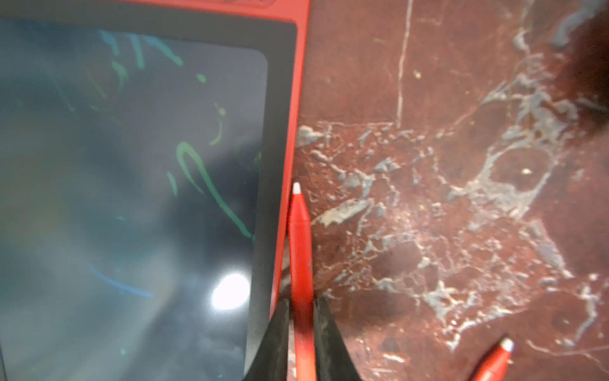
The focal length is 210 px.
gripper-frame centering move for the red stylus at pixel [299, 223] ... left 0.1 cm, up 4.0 cm
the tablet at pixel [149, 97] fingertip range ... 9.9 cm
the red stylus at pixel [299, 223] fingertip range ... 4.0 cm
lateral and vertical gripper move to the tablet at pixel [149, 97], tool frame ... left 5.4 cm, up 8.1 cm
